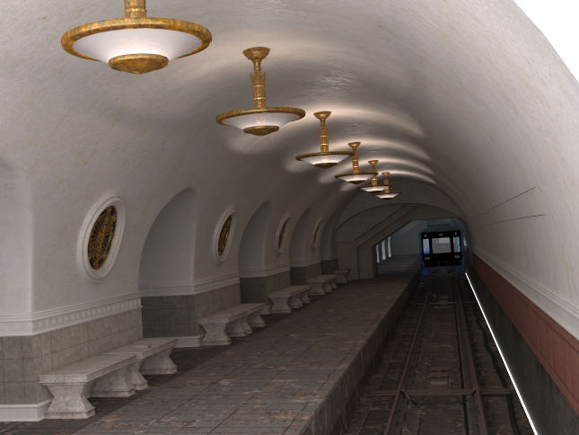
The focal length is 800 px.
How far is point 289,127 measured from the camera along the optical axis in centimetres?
1442

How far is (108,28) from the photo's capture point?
4.87 m

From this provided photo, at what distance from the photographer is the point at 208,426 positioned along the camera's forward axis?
8.15 metres

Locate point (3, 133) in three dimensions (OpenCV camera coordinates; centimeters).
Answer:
(-269, -79, 736)

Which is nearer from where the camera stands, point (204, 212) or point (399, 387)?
point (399, 387)

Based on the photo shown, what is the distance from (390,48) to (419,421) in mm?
7170

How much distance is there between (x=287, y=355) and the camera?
12939 mm

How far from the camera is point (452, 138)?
11.3m

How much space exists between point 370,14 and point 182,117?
4.58 metres

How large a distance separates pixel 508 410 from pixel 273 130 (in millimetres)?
6466

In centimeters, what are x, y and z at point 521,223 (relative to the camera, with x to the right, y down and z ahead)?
(266, 7, 931)

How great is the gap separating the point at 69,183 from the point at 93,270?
1.61 metres

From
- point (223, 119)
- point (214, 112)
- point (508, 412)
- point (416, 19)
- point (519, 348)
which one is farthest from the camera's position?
point (519, 348)

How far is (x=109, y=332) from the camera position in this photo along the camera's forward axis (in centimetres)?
1094

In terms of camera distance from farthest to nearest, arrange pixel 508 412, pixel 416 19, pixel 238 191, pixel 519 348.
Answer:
pixel 238 191
pixel 519 348
pixel 508 412
pixel 416 19

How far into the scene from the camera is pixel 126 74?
8.26 metres

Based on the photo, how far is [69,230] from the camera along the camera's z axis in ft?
31.6

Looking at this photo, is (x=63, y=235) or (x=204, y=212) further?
(x=204, y=212)

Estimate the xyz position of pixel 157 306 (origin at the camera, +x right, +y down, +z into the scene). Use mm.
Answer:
(-2499, 1674, 14927)

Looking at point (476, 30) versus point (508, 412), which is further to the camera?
point (508, 412)

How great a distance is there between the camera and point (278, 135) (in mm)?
14741

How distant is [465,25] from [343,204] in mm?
26572

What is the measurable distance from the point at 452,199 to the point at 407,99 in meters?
19.7
